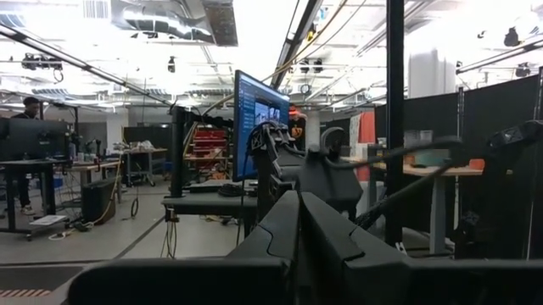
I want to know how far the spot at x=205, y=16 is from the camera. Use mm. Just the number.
3455
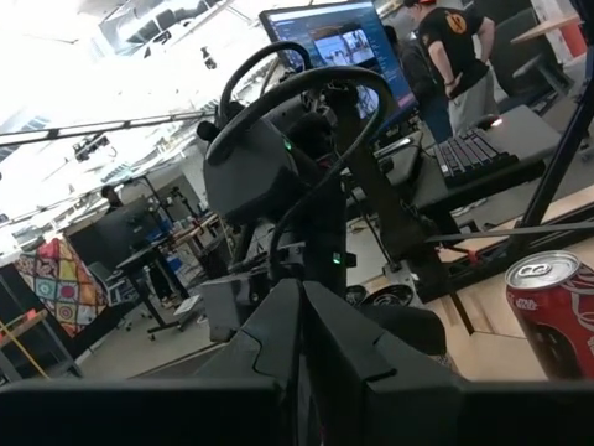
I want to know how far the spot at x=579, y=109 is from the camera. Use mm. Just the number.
609
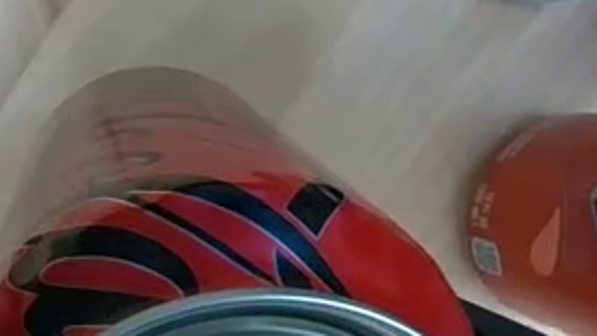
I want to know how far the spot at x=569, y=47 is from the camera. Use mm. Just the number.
249
